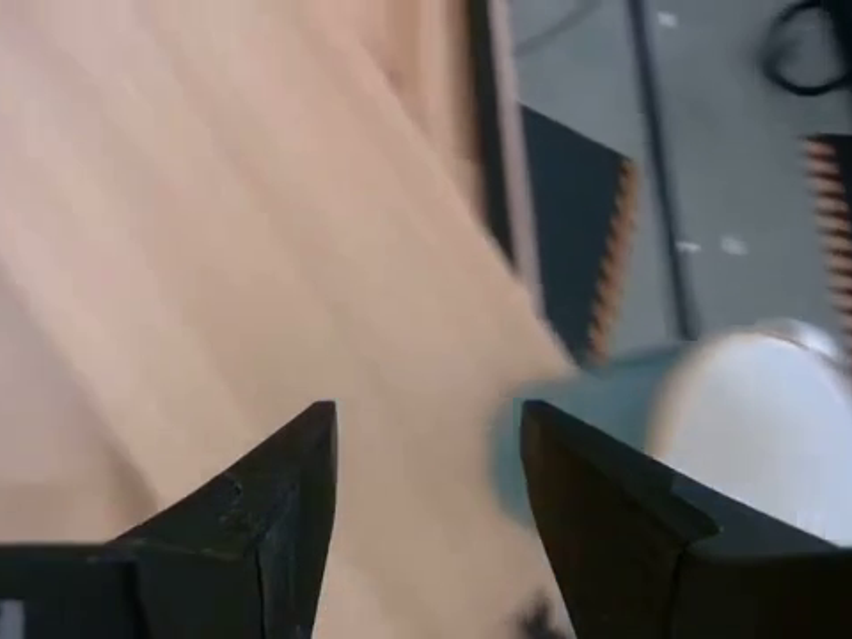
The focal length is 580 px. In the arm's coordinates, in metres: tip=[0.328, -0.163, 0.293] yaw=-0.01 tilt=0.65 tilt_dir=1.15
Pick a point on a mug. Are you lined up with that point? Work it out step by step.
Mug: pixel (757, 426)
Spot straight below the gripper: (300, 442)
Gap right in the picture ≈ 0.142 m
Gap up in the picture ≈ 0.003 m
Picture right, in the arm's axes = (cos(yaw), sin(yaw)) = (cos(-0.01), sin(-0.01)) = (1.000, -0.010)
Picture up, in the arm's axes = (-sin(yaw), cos(yaw)) = (0.010, 1.000)
Move = gap right * picture right + gap up * picture up = 0.142 * (1.000, -0.010) + 0.003 * (0.010, 1.000) = (0.142, 0.002) m
Target = tip + move = (0.328, -0.163) + (0.142, 0.002) = (0.470, -0.161) m
Distance to move = sqrt(0.142^2 + 0.002^2) = 0.142 m
Lined up (within 0.02 m)? 0.142 >= 0.02, so no
